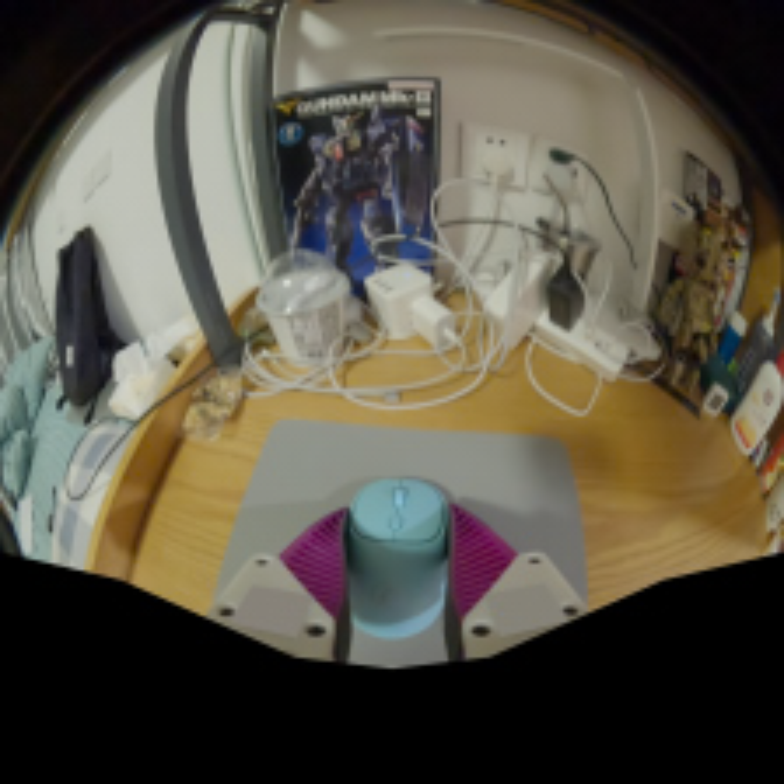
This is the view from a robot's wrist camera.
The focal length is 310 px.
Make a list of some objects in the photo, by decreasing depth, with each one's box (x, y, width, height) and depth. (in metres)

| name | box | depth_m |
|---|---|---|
| white power adapter | [364, 262, 70, 78] | 0.313 |
| white power adapter | [410, 298, 45, 52] | 0.297 |
| white power adapter | [483, 252, 73, 98] | 0.289 |
| white power adapter | [480, 144, 34, 38] | 0.282 |
| white power strip | [536, 312, 94, 70] | 0.280 |
| white wall socket | [528, 136, 60, 67] | 0.279 |
| white wall socket | [462, 122, 66, 67] | 0.274 |
| crumpled plastic wrapper | [182, 368, 60, 73] | 0.270 |
| clear plastic cup | [256, 248, 94, 116] | 0.265 |
| Gundam model box | [273, 77, 168, 221] | 0.263 |
| gray mouse pad | [217, 420, 371, 182] | 0.216 |

